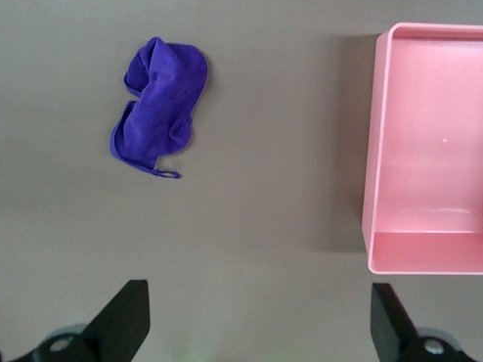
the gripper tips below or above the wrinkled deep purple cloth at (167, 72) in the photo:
below
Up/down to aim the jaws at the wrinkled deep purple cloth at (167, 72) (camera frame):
up
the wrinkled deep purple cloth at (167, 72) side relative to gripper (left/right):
left
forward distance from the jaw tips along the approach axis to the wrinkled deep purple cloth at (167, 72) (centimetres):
32.7
